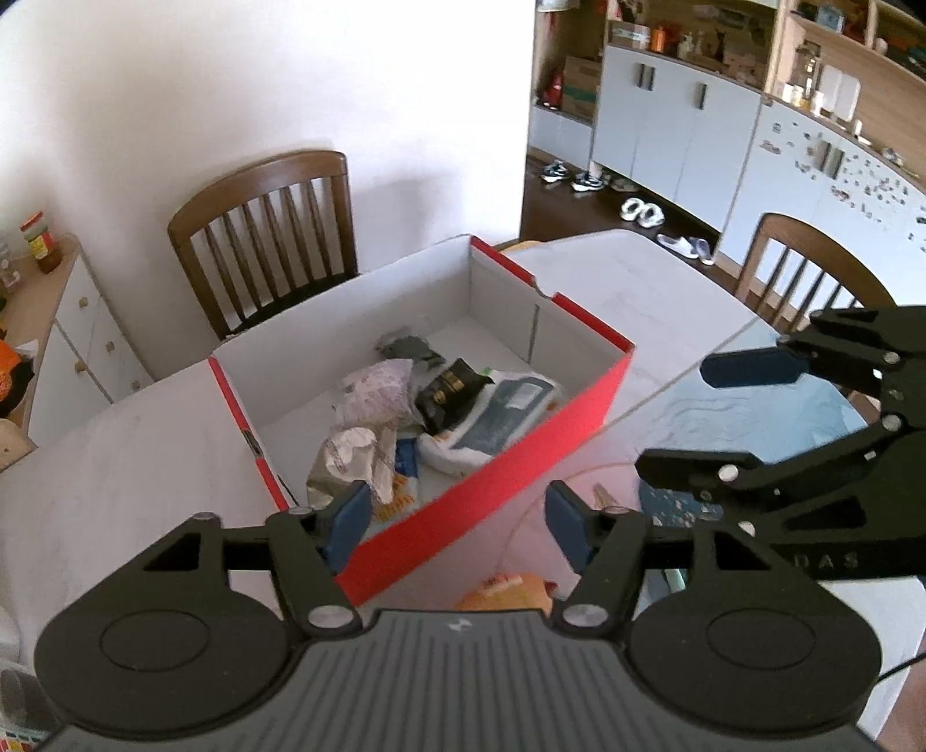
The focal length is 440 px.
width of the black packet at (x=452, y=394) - 44mm
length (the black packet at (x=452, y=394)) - 63mm
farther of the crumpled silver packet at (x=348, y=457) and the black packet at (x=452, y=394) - the black packet
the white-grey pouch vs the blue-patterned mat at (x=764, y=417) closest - the white-grey pouch
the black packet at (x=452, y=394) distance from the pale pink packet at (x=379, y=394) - 62mm
